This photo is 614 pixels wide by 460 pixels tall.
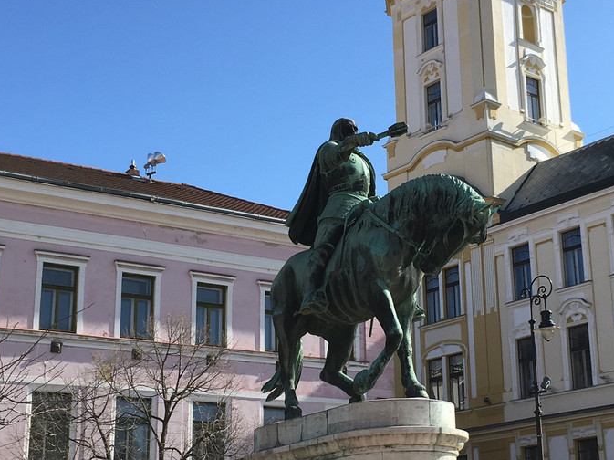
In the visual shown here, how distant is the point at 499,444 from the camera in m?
35.5

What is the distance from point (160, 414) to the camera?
2922 centimetres

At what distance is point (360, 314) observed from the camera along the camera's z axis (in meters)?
11.1

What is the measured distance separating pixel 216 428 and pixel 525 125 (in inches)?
835

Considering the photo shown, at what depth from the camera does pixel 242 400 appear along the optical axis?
101 ft

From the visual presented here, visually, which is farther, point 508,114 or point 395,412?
point 508,114

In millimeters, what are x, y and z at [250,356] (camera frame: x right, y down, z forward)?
(-1640, 3680, 31495)

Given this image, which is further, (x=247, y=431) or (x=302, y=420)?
(x=247, y=431)

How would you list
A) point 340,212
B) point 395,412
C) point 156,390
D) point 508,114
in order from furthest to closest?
point 508,114
point 156,390
point 340,212
point 395,412

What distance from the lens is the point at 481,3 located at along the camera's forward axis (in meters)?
43.5

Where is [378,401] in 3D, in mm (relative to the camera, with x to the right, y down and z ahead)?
(668, 1608, 10081)

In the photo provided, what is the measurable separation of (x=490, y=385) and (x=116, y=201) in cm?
1440

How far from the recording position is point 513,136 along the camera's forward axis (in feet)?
137

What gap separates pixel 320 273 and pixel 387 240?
1.01m

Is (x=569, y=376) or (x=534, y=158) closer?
(x=569, y=376)

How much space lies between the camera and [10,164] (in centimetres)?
3253

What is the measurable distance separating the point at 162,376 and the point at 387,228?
1578cm

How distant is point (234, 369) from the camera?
31.0 meters

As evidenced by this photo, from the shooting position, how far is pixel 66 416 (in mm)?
27219

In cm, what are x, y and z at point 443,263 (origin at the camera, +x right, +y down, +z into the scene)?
(140, 34, 1093)

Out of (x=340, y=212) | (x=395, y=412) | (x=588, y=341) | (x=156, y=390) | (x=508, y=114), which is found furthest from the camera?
(x=508, y=114)

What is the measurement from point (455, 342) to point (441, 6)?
15.0 meters

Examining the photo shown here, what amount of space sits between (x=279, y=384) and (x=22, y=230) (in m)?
18.6
